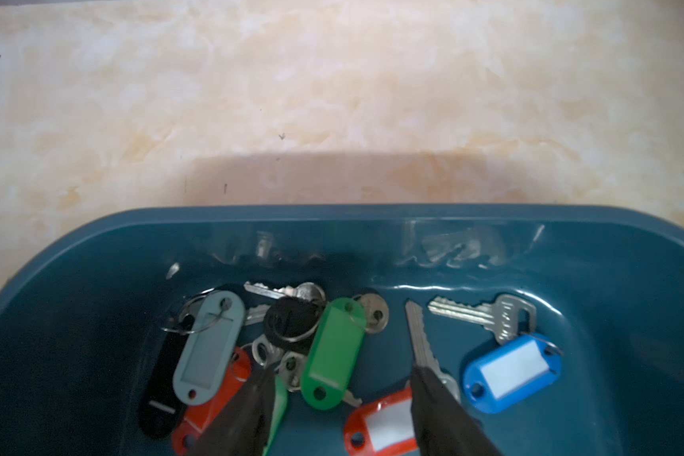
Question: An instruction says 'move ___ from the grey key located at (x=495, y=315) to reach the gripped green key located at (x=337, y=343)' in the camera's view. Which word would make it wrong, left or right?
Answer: right

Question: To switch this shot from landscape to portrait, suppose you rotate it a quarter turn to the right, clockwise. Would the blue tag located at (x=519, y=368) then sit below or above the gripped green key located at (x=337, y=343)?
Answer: below

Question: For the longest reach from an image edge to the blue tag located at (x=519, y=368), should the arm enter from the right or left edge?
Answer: left

